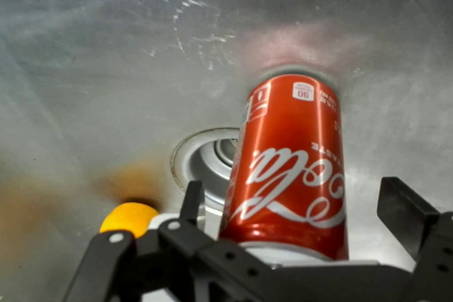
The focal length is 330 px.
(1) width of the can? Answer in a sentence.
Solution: The true width of the can is 0.052 meters.
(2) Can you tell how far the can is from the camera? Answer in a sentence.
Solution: The can sits 0.139 meters from the camera.
